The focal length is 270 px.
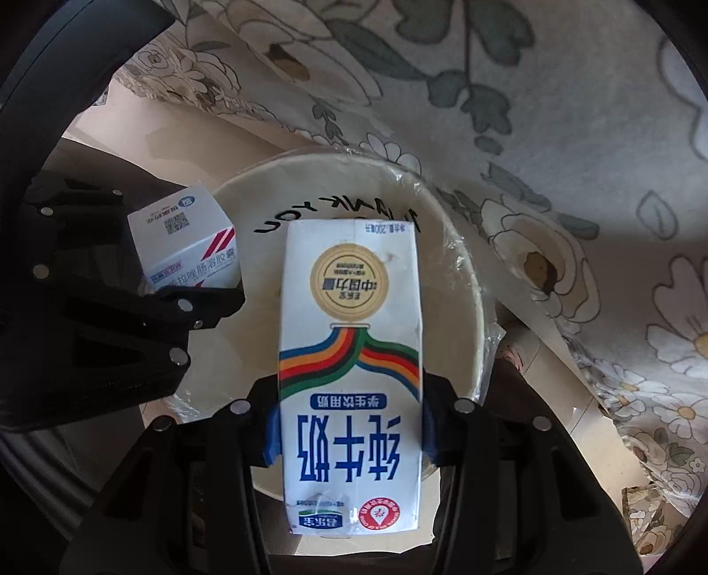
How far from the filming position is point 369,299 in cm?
9.1

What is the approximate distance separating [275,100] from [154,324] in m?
0.147

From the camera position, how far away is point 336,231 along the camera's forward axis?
0.316ft

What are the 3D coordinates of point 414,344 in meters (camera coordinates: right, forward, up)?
(0.021, 0.088, -0.018)

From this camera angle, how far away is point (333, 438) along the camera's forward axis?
7.8cm

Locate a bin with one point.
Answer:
(453, 295)

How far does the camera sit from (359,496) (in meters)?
0.072

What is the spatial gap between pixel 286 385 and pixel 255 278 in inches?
9.89

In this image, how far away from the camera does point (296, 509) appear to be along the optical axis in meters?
0.069

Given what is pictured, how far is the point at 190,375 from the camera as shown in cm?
18.4

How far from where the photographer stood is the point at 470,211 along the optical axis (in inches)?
5.61

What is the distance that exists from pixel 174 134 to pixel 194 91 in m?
0.604

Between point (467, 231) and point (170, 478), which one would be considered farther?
point (467, 231)

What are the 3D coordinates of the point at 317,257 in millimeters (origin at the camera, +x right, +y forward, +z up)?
(-12, 94, 11)

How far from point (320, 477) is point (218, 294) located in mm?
90

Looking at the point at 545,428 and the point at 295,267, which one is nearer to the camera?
the point at 545,428

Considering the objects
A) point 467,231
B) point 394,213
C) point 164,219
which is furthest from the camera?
point 394,213

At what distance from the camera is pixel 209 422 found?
66mm

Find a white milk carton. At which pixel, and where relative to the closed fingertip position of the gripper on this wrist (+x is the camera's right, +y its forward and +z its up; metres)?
[349,354], offset (-0.002, -0.043, 0.016)

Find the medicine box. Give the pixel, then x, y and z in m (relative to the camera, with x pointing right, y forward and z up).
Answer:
(186, 239), at (-0.066, 0.093, 0.020)
